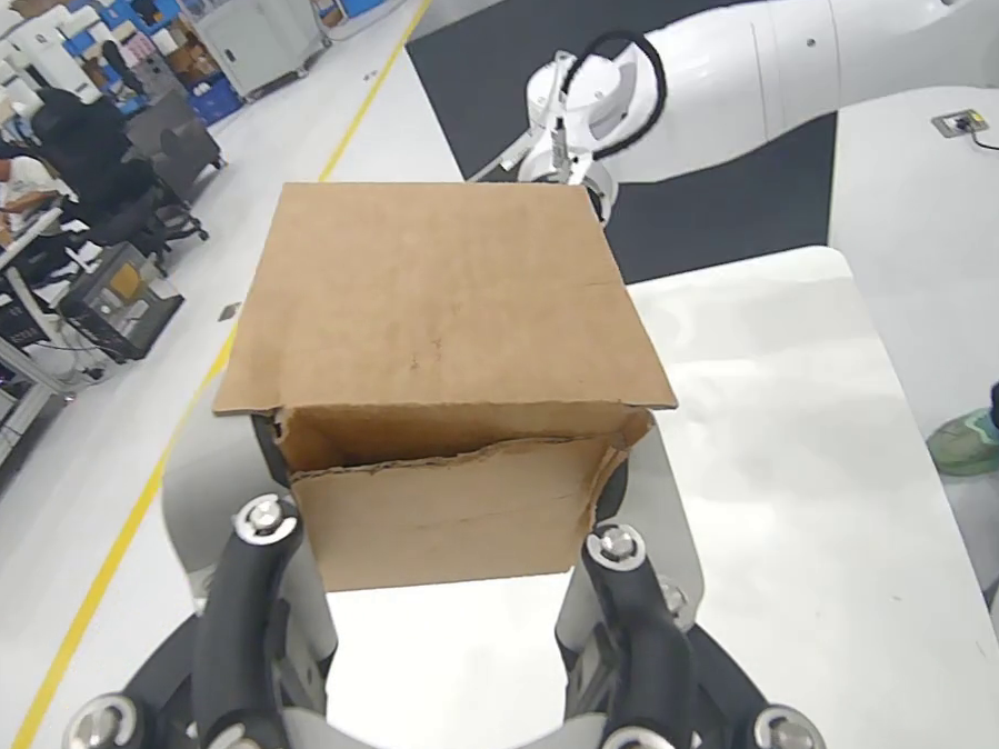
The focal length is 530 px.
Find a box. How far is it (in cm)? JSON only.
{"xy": [452, 365], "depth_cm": 9.8}
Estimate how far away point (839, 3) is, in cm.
32.6
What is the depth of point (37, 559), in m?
2.095
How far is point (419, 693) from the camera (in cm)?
47.8
